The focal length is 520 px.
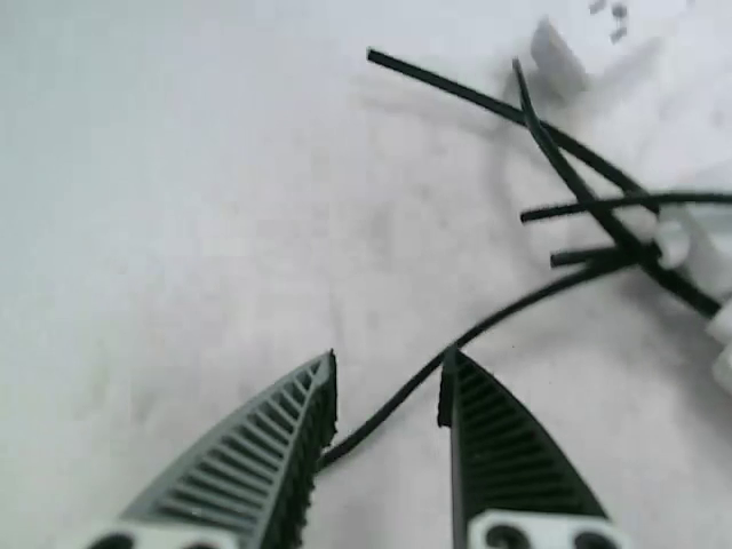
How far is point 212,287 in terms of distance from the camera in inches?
8.54

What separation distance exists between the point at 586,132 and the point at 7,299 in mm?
265

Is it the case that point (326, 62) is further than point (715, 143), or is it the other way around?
point (326, 62)

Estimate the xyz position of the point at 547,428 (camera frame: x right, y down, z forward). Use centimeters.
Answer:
(5.7, 4.8, 16.3)

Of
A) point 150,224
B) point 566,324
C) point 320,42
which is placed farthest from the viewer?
point 320,42

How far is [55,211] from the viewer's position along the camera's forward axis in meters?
0.260

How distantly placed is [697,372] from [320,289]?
0.426ft

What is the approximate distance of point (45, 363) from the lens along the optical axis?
0.722ft

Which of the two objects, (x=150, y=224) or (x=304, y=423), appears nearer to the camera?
(x=304, y=423)

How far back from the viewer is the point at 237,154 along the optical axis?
24.6cm

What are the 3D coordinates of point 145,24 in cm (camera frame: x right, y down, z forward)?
(-13.2, -15.1, 31.0)

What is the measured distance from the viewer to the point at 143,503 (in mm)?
82

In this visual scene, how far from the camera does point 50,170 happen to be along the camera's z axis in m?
0.274

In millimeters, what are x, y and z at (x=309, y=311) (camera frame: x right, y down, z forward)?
(-22, 14, 201)

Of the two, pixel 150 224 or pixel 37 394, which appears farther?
pixel 150 224

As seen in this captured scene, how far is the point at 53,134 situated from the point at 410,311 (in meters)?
0.232

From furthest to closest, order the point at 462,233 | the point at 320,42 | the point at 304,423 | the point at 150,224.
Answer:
the point at 320,42 > the point at 150,224 > the point at 462,233 > the point at 304,423

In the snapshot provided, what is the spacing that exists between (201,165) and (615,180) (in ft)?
0.593

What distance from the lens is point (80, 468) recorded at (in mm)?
195

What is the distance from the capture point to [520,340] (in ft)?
0.579

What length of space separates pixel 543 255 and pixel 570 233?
1.3cm

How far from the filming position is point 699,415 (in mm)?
154

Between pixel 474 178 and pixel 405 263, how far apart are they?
0.045 meters
